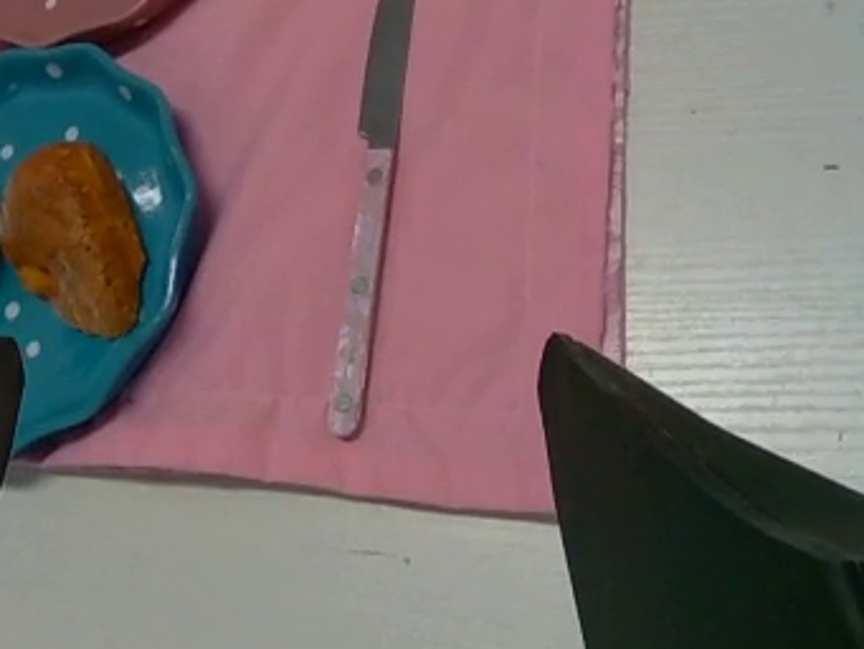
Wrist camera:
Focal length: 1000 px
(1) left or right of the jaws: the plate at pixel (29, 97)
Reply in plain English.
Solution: I'd say left.
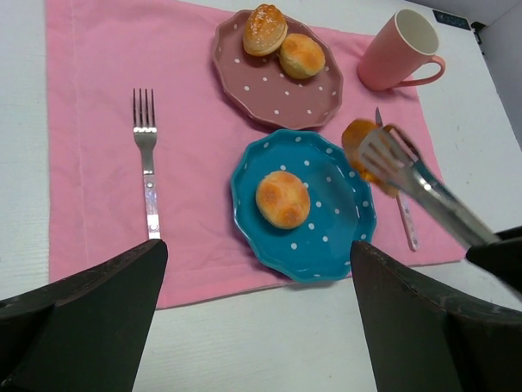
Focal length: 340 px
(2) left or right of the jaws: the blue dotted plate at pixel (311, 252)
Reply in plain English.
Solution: I'd say right.
